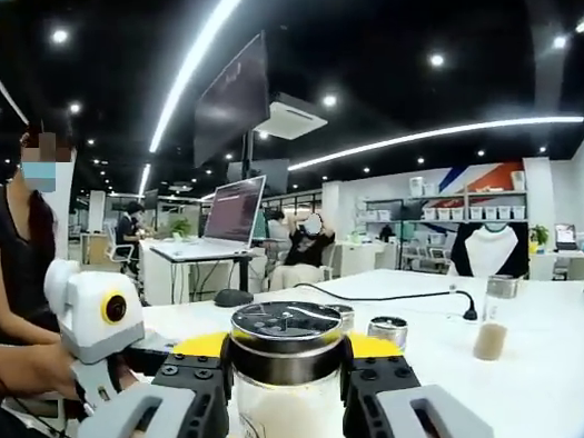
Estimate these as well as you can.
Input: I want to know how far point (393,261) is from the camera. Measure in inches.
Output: 153.4in from the camera.
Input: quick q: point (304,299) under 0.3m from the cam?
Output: No.
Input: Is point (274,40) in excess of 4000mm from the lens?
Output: No.
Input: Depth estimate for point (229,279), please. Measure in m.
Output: The depth is 2.000m.
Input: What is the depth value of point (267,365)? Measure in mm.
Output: It's 79mm away.
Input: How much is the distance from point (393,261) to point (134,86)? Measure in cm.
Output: ~503.8cm
